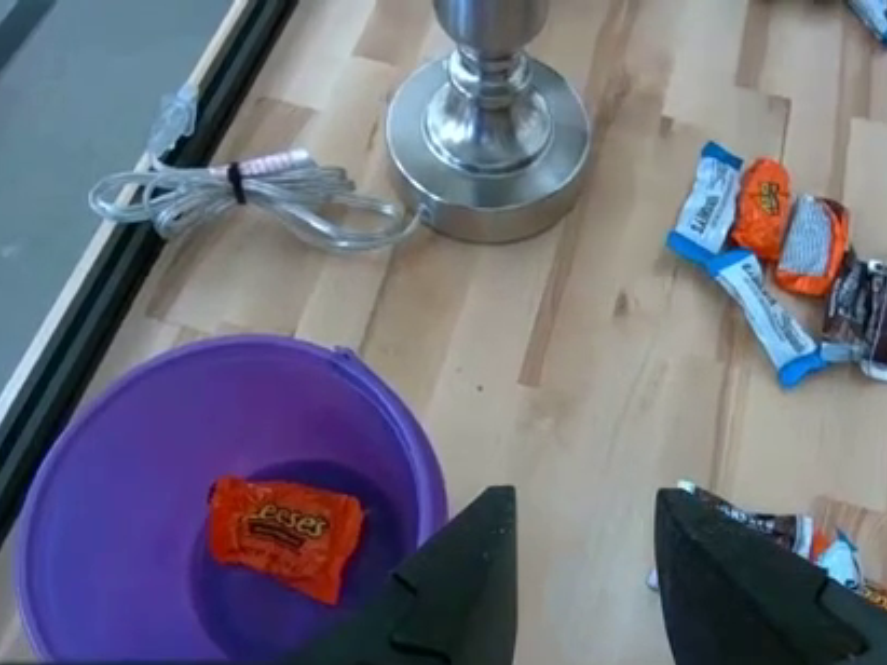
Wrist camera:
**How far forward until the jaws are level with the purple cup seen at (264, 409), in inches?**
About 8.1 inches, forward only.

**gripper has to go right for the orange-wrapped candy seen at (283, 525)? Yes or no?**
no

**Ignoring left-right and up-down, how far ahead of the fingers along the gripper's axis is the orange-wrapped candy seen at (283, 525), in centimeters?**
That'd be 20.8 centimeters.

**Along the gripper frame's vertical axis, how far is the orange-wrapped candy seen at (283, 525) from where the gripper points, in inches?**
You'd move 4.9 inches down.

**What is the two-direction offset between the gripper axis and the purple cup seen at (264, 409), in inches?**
Move 5.2 inches to the left and 2.4 inches down.

